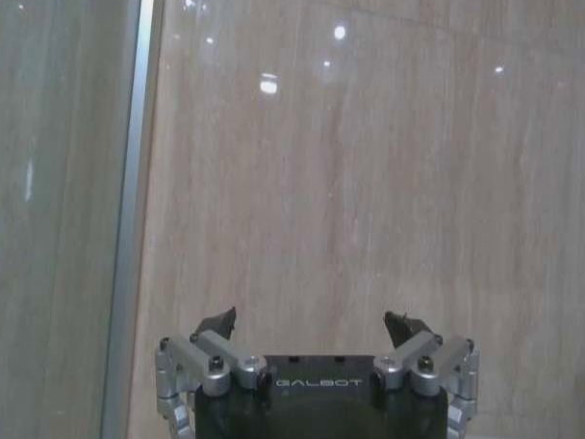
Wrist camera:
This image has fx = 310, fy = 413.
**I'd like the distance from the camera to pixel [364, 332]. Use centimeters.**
54.1 centimeters.

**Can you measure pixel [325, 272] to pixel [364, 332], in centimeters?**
My estimate is 10.3 centimeters.

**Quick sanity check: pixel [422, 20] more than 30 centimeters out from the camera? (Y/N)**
Y

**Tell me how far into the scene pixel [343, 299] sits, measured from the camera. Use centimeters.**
Looks like 54.6 centimeters.

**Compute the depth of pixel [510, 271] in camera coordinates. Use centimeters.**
The camera is 58.3 centimeters from pixel [510, 271].

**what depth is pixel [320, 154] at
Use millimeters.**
I'd estimate 579 millimeters.

